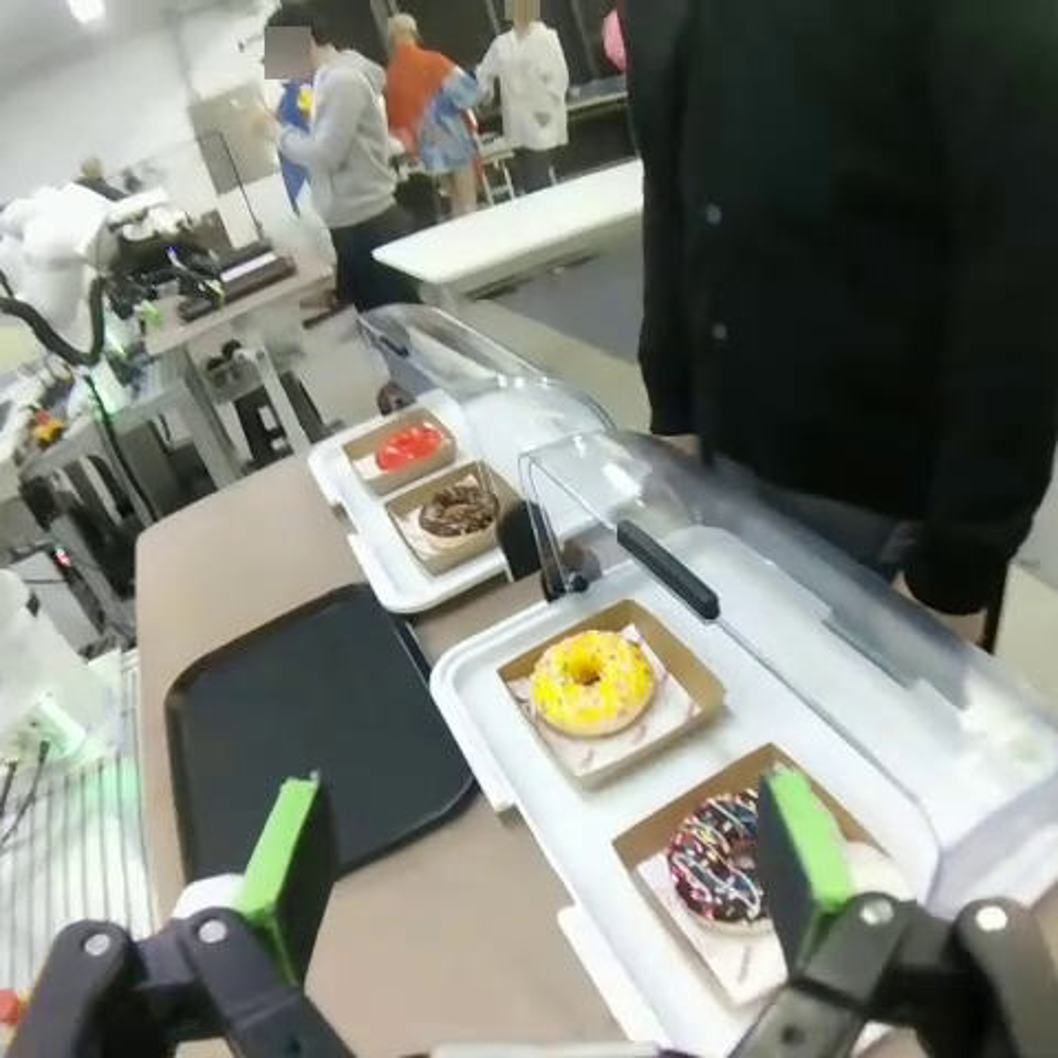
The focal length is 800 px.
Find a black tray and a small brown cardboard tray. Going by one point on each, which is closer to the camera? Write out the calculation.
Black tray: at (322, 688), depth ≈ 75.9 cm
Small brown cardboard tray: at (691, 695), depth ≈ 55.0 cm
Comparison: 55.0 < 75.9
Closer: small brown cardboard tray
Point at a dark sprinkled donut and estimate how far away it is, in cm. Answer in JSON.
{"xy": [724, 821], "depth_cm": 45.1}
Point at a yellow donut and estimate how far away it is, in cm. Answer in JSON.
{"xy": [591, 684], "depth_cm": 59.9}
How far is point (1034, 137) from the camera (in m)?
0.31
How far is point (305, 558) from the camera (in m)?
0.98
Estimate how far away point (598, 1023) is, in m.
0.41
